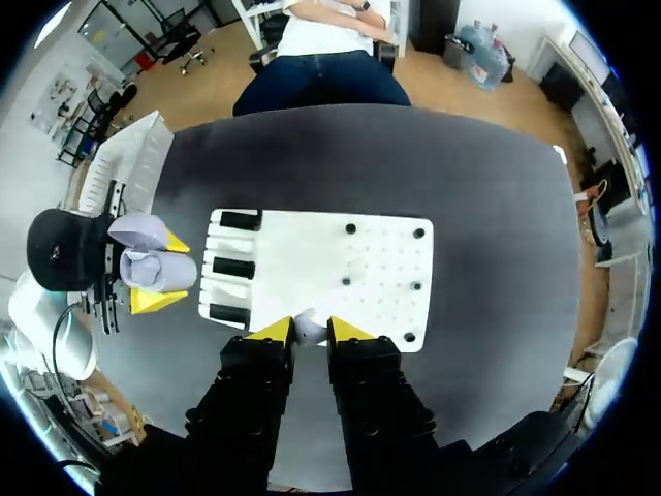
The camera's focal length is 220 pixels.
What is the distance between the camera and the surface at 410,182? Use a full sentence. In camera coordinates, the surface at 410,182 has a depth of 25.9 cm.
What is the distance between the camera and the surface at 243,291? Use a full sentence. In camera coordinates, the surface at 243,291 has a depth of 26.5 cm.
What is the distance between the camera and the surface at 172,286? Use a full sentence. In camera coordinates, the surface at 172,286 has a depth of 9.8 cm.
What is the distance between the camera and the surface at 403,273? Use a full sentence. In camera coordinates, the surface at 403,273 has a depth of 23.6 cm.
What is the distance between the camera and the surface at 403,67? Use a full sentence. In camera coordinates, the surface at 403,67 has a depth of 119.2 cm.
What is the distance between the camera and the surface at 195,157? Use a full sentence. In camera coordinates, the surface at 195,157 has a depth of 33.4 cm.
